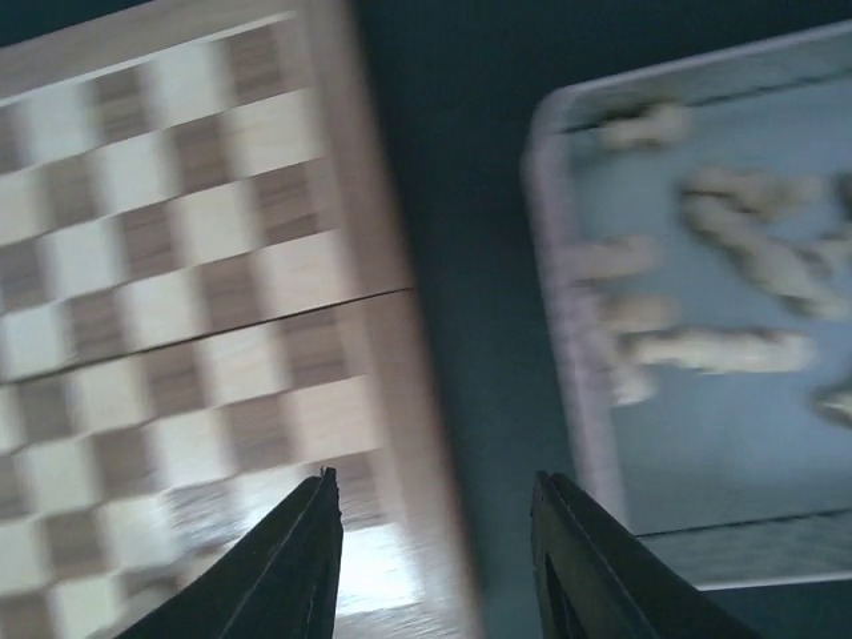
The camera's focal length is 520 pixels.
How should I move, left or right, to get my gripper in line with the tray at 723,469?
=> right
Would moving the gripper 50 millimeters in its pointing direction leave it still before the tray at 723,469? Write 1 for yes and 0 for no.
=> 1
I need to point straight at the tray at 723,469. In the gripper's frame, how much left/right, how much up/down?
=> 118 millimeters to the right and 73 millimeters down
